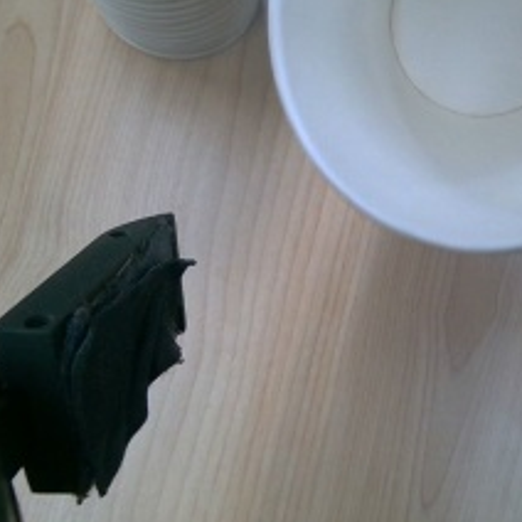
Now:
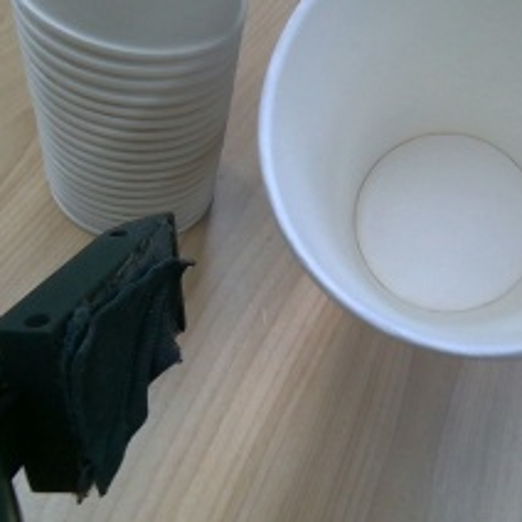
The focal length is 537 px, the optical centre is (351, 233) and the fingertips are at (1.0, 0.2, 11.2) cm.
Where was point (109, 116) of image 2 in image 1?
out of view
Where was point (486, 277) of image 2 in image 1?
out of view
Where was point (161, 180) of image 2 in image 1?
[200, 4]
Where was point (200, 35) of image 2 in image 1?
out of view
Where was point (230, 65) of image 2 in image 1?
out of view
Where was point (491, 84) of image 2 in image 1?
out of view
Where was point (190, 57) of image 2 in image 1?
out of view
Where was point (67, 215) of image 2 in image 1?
[131, 44]
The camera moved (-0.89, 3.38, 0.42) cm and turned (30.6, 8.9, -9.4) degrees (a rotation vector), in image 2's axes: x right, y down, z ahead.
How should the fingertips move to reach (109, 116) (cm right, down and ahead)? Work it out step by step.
In image 1: out of view, so can't triangulate
Estimated depth ≈ 17.6 cm
Right of the camera = (x - centre x) · depth / focal length = (109 - 351) · 17.6 / 537 = -7.9 cm
Down from the camera = (y - centre y) · depth / focal length = (116 - 233) · 17.6 / 537 = -3.8 cm
Offset = (right, down, depth) - fingertips = (-7.9, -3.8, 17.6) - (1.0, 0.2, 11.2) = (-8.9, -4.0, 6.4) cm
Would the fingertips close on that exact spot? no
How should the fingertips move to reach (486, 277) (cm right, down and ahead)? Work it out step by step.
In image 1: out of view, so can't triangulate
Estimated depth ≈ 13.0 cm
Right of the camera = (x - centre x) · depth / focal length = (486 - 351) · 13.0 / 537 = 3.3 cm
Down from the camera = (y - centre y) · depth / focal length = (277 - 233) · 13.0 / 537 = 1.1 cm
Offset = (right, down, depth) - fingertips = (3.3, 1.1, 13.0) - (1.0, 0.2, 11.2) = (2.3, 0.9, 1.8) cm
Would the fingertips close on that exact spot? maybe
